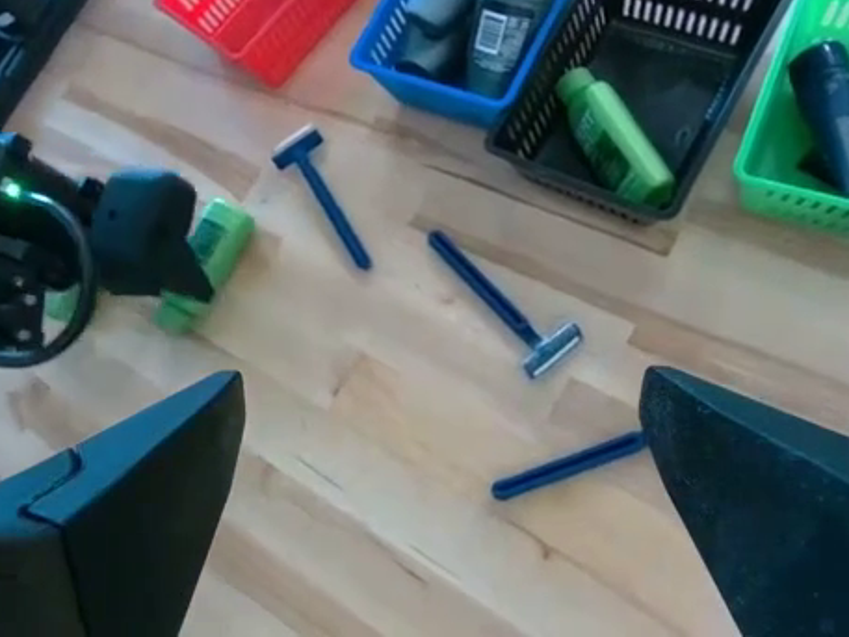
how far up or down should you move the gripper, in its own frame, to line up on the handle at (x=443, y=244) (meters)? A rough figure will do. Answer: Down by 0.05 m
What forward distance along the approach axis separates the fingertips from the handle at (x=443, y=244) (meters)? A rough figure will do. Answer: 0.28 m
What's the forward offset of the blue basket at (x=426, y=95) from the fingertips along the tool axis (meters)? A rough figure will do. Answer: 0.31 m
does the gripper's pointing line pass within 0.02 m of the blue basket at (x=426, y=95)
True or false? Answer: False
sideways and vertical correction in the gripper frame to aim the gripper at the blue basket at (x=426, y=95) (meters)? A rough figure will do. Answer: Right by 0.01 m and up by 0.04 m
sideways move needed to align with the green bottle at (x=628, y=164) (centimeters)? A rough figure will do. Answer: Right by 11 cm
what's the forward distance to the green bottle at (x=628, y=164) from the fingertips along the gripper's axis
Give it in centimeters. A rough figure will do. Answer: 24 cm
